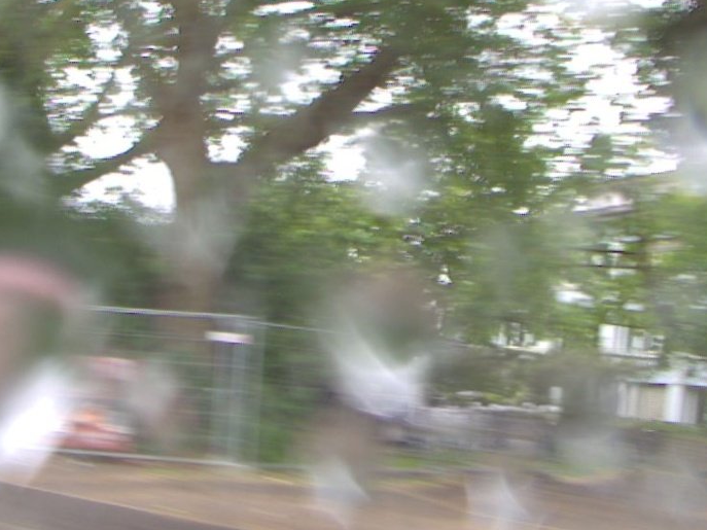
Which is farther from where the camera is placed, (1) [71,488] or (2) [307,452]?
(2) [307,452]

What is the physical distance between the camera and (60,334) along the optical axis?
42.9 feet

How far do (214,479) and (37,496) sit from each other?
2.81 meters

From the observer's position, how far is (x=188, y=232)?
14.9m

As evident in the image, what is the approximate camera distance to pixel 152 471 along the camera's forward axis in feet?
40.4

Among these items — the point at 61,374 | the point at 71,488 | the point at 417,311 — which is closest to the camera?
the point at 71,488

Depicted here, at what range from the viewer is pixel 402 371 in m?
39.5

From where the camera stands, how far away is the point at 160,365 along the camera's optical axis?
45.4ft

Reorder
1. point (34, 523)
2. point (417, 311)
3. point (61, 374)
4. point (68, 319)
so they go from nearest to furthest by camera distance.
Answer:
1. point (34, 523)
2. point (61, 374)
3. point (68, 319)
4. point (417, 311)

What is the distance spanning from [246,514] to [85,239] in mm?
5754

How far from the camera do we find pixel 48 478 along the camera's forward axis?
455 inches

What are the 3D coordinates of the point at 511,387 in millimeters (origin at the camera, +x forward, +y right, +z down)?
(57687, 8791, 6633)

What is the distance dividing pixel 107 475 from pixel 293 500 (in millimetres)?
2447

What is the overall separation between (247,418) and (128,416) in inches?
62.9

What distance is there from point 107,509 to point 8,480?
227cm

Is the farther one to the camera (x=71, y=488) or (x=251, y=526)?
(x=71, y=488)

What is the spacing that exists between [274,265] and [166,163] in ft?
7.25

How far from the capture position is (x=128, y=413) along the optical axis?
12839mm

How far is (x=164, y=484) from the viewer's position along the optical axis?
11.3 meters

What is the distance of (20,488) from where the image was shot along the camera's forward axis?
398 inches

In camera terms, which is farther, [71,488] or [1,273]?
[1,273]

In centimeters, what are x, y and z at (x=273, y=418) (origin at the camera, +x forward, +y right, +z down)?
(1489, -120, 218)

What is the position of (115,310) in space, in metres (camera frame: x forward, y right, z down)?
(14.07, -3.35, 0.60)
